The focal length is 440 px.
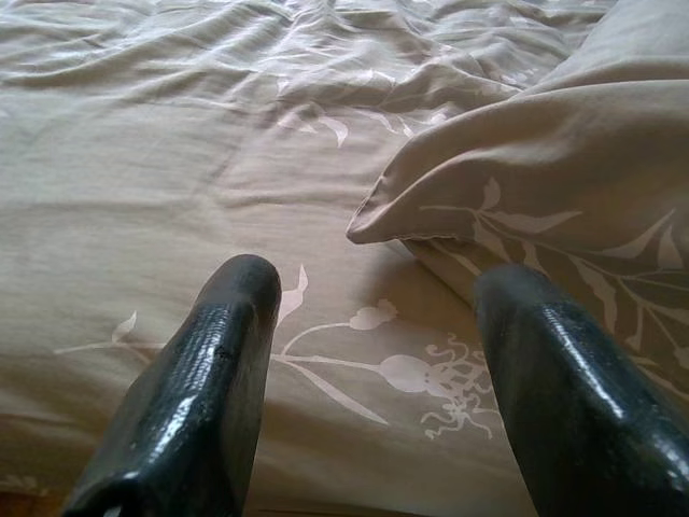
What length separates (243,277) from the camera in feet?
0.296

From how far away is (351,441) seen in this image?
0.250 m

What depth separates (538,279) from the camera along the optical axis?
0.299 feet

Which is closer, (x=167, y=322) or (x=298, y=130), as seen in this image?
(x=167, y=322)

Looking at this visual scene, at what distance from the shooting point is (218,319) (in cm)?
7.1

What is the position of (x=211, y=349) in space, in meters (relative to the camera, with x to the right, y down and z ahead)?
(-0.020, 0.014, 0.065)

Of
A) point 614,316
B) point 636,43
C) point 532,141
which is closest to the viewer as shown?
point 532,141

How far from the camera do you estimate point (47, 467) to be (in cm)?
28.3

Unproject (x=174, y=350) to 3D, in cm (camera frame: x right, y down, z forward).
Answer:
(-2.6, 1.4, 6.6)

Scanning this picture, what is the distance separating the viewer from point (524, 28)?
446 mm

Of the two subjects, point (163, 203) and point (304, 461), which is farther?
point (163, 203)

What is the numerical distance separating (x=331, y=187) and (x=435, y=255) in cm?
10.0

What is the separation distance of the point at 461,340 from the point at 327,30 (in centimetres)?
33.5

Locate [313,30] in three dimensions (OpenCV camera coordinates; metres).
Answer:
(-0.035, -0.226, 0.431)

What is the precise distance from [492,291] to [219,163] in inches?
11.52

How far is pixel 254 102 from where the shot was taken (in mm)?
377

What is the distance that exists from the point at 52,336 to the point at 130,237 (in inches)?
3.12

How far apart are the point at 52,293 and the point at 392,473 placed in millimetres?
242

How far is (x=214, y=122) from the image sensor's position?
36.4 cm

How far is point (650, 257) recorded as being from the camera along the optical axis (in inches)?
8.36

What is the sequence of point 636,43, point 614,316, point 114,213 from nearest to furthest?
1. point 614,316
2. point 636,43
3. point 114,213

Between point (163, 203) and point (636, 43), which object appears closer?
point (636, 43)

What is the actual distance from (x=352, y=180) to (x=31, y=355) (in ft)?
0.793
